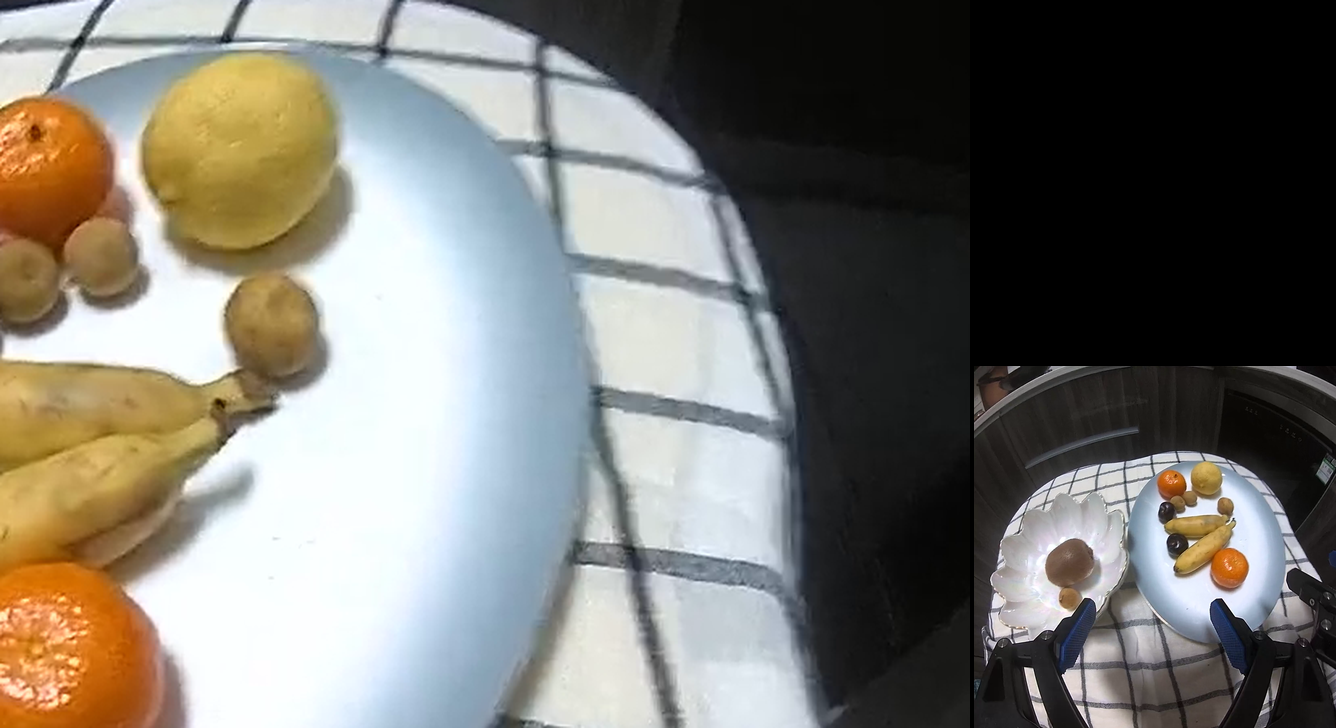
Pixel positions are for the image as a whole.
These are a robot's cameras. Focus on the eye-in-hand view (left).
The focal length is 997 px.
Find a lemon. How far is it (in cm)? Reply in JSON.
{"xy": [242, 150], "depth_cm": 25.6}
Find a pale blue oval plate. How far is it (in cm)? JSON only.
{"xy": [409, 430], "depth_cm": 25.8}
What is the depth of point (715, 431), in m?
0.268
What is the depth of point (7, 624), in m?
0.190
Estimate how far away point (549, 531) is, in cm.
22.0
